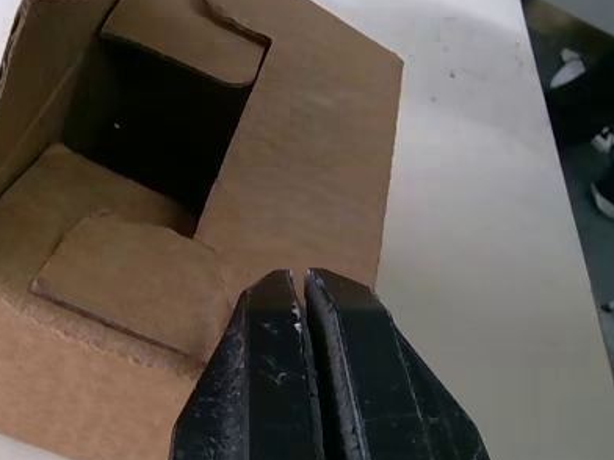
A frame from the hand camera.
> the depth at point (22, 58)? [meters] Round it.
About 0.08 m from the camera.
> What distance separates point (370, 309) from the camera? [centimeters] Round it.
The camera is 8 cm from point (370, 309).
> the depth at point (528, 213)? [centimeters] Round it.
The camera is 23 cm from point (528, 213).
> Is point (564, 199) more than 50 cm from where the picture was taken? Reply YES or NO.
NO.
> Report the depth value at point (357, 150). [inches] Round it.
Around 5 in.
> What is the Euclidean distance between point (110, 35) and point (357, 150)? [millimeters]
56 mm or so.
